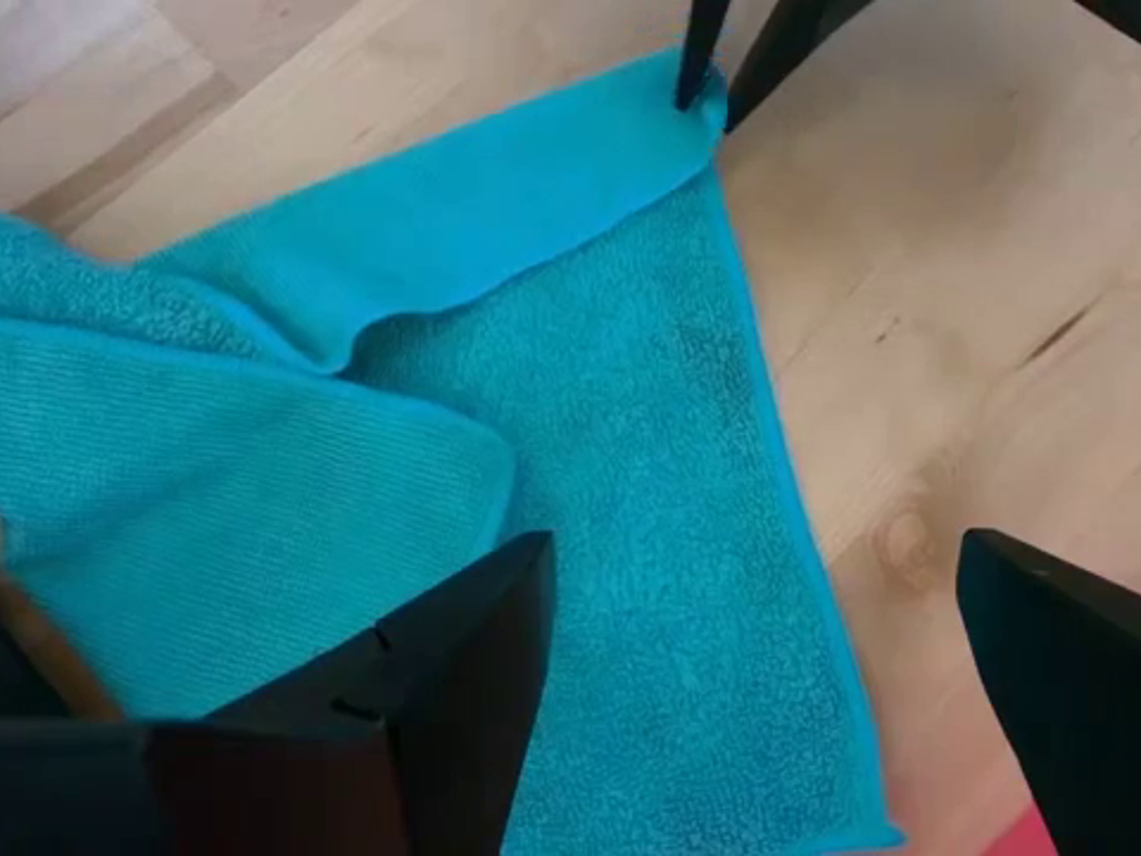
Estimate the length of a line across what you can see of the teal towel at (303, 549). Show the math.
True size ≈ 20.5 cm
Endpoints: (44, 605), (781, 448)
Size in pixels = √((781 - 44)² + (605 - 448)²) = 754 px
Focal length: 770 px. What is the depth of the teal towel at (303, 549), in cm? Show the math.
Depth = focal length × true size / size in pixels = 770 × 20.5 / 754 = 20.9 cm
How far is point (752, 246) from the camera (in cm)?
23.8
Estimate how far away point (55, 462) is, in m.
0.194
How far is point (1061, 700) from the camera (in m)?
0.079
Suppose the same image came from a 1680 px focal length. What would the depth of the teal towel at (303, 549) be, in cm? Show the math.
Depth = focal length × true size / size in pixels = 1680 × 20.5 / 754 = 45.7 cm
